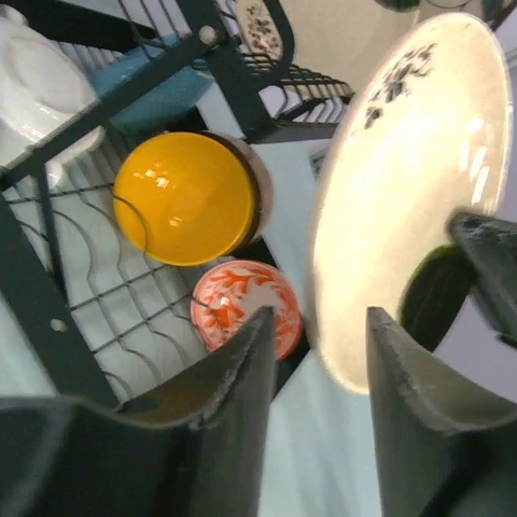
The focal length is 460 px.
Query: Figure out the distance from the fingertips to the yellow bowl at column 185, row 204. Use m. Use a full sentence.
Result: The gap from the gripper tips to the yellow bowl at column 185, row 204 is around 0.343 m.
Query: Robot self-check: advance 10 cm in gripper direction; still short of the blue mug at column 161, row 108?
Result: yes
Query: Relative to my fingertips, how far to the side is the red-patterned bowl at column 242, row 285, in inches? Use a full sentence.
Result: The lateral move that lines the hand up with the red-patterned bowl at column 242, row 285 is 3.5 in left.
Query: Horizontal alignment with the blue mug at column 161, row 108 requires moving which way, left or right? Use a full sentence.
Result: In this image, the blue mug at column 161, row 108 sits on the gripper's left.
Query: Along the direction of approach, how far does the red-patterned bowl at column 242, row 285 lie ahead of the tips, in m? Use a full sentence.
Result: Ignoring sideways offset, the red-patterned bowl at column 242, row 285 is ahead of the fingertips along the approach axis by 0.215 m.
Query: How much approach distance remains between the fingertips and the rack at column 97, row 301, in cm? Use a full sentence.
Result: The rack at column 97, row 301 lies ahead of the gripper tips, along the gripper axis, by 13.1 cm.
